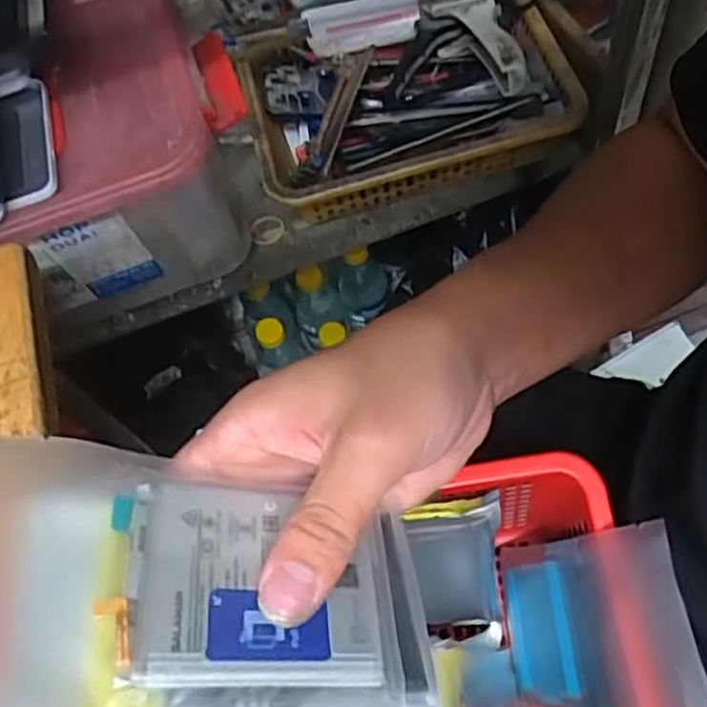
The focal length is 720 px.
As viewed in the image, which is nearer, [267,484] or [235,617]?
[235,617]

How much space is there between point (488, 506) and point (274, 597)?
128 mm

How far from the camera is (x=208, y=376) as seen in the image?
0.853 meters

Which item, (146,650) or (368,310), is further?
(368,310)

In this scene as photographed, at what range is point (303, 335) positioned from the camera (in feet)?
3.148

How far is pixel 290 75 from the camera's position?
0.595 meters

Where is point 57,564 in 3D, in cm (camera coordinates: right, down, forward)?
(-8.6, 6.1, 22.6)

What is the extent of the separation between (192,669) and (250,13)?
54.9 centimetres

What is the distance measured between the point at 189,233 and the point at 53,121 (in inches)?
4.40

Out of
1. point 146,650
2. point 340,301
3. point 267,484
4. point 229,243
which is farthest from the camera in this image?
point 340,301

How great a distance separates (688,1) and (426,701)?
1.332ft

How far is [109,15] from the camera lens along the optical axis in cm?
50.1

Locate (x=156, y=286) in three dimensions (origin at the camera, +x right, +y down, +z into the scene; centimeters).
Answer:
(-15.0, -5.4, 56.8)

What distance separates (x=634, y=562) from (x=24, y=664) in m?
0.227

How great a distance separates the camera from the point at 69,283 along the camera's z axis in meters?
0.523

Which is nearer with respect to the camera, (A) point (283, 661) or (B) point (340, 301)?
(A) point (283, 661)

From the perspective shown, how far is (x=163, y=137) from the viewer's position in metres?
0.462

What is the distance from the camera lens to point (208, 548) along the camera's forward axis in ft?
0.799

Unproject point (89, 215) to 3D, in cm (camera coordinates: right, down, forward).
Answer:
(-16.3, -8.8, 45.8)

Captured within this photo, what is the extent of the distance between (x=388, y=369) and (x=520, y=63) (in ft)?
1.055

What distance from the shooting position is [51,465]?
0.237 meters

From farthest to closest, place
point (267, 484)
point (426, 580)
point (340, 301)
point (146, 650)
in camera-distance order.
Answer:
point (340, 301)
point (426, 580)
point (267, 484)
point (146, 650)

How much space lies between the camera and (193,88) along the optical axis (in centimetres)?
47.8
